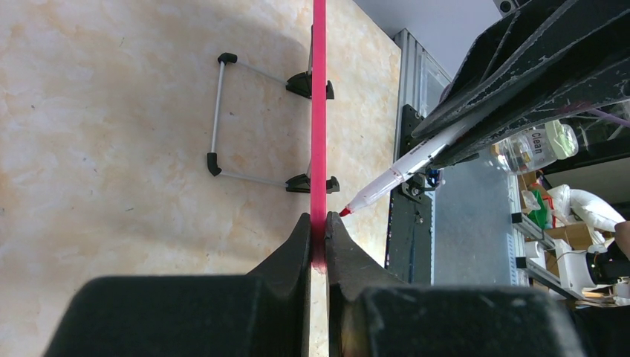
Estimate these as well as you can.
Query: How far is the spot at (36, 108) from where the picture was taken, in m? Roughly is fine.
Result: That's 0.26 meters.
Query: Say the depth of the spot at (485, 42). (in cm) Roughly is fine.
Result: The spot at (485, 42) sits about 17 centimeters away.
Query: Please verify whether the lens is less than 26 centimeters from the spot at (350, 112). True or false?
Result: False
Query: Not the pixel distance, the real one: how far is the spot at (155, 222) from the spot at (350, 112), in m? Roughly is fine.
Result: About 0.35 meters.
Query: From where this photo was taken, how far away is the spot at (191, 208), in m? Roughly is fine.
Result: I'd say 0.33 meters.
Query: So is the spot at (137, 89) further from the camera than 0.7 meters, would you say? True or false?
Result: False
